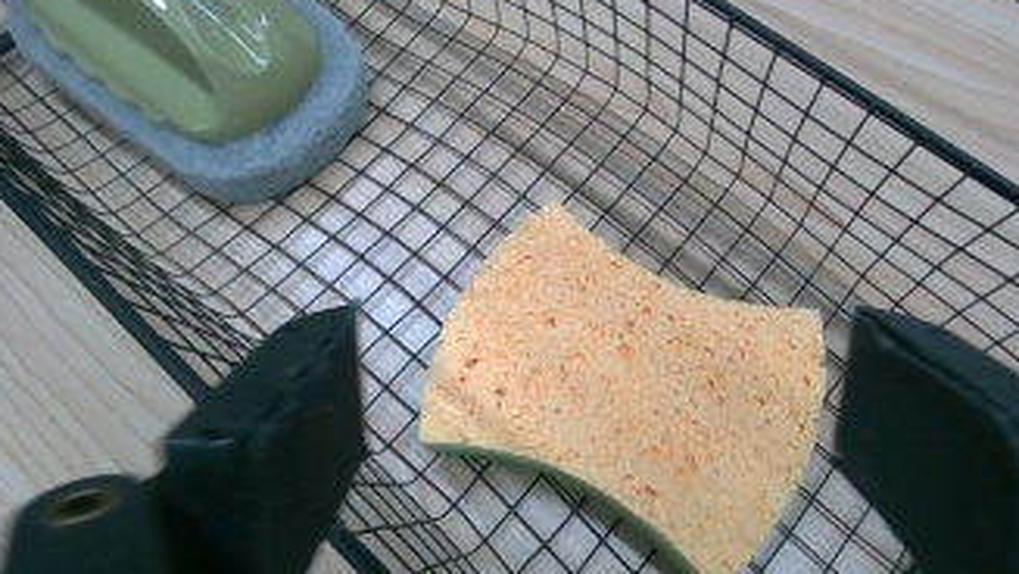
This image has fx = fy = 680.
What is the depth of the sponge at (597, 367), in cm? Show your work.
Actual span: about 9.8 cm
Endpoints: (462, 299), (801, 471)
Span in pixels = sqrt((801 - 462)^2 + (471 - 299)^2) = 380 px
Distance = focal length * actual span / span in pixels = 680 * 9.8 / 380 = 17.5 cm
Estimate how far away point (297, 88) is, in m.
0.220
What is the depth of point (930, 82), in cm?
24.3
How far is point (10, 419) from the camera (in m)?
0.211
